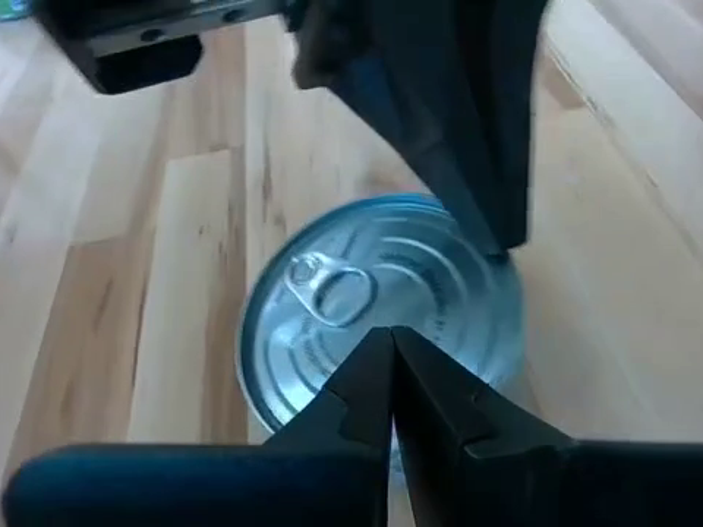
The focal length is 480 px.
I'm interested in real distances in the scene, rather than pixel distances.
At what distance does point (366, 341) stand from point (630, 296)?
0.415ft

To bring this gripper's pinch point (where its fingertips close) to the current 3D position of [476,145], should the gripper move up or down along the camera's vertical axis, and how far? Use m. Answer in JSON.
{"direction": "up", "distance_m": 0.050}

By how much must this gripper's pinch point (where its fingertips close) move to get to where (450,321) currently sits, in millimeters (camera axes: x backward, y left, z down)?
(-24, -18, -4)

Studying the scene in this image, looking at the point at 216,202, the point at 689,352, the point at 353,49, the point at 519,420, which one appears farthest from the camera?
the point at 216,202

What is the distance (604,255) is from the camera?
7.30 inches

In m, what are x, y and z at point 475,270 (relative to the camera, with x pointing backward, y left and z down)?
(-0.136, -0.036, 0.002)

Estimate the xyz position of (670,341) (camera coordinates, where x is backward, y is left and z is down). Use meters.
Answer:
(-0.161, -0.110, 0.027)

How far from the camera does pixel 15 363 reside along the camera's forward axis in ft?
0.621

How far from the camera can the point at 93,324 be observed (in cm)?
19.6

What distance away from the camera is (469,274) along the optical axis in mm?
136

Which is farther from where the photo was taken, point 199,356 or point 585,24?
point 585,24

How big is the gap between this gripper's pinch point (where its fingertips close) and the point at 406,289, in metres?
0.035

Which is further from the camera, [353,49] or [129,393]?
[129,393]

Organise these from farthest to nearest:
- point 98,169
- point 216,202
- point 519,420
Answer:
point 98,169
point 216,202
point 519,420

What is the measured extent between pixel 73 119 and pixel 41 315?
0.481 feet

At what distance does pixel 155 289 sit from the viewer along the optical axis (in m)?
0.203

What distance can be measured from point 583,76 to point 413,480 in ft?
0.807

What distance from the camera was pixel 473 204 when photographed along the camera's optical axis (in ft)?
0.408

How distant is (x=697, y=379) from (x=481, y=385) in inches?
4.81

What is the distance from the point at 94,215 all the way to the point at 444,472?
227 millimetres

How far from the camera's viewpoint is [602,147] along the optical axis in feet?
0.723

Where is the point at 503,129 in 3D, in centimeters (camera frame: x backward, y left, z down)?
(-12.2, -3.9, -3.4)

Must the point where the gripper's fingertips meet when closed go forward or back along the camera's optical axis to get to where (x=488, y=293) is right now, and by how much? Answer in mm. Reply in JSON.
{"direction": "forward", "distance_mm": 24}

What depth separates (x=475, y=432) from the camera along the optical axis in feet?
0.199

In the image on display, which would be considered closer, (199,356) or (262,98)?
(199,356)

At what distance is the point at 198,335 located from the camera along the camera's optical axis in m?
0.187

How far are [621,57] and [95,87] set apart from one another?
0.262 metres
